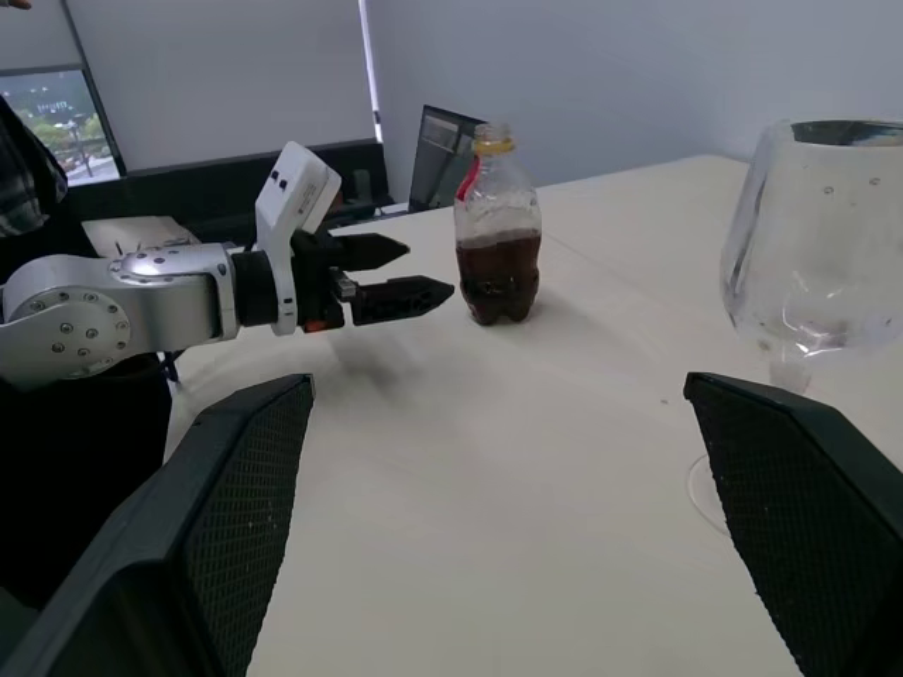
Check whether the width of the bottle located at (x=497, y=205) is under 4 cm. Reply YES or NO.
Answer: NO.
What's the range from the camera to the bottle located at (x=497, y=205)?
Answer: About 402 mm.
